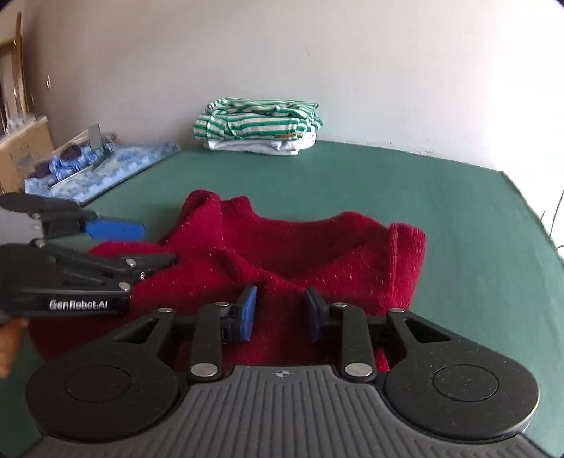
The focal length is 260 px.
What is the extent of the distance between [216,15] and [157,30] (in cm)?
20.7

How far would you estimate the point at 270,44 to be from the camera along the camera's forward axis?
1.832 feet

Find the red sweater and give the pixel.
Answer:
(282, 254)

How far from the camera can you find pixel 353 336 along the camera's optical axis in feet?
0.238

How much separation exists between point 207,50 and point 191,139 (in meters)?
0.279

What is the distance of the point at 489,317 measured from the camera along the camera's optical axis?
17.2 cm

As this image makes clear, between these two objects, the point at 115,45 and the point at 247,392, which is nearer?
the point at 247,392

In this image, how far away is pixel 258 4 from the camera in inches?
19.64

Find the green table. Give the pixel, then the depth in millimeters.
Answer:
(441, 197), 357 millimeters

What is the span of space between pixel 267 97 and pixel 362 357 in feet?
2.280

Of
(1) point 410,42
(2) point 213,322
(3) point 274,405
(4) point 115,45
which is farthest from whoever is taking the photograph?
(4) point 115,45

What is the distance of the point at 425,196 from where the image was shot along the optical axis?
1.213 feet

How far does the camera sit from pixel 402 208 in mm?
353

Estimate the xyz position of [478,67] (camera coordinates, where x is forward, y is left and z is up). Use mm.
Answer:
(443, -495, 416)

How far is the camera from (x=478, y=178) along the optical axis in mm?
388

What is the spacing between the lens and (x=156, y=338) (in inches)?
2.63

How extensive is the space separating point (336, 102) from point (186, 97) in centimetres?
43.3

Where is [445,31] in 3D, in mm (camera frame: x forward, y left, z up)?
(424, -399, 491)

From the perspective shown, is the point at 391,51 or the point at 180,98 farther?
the point at 180,98
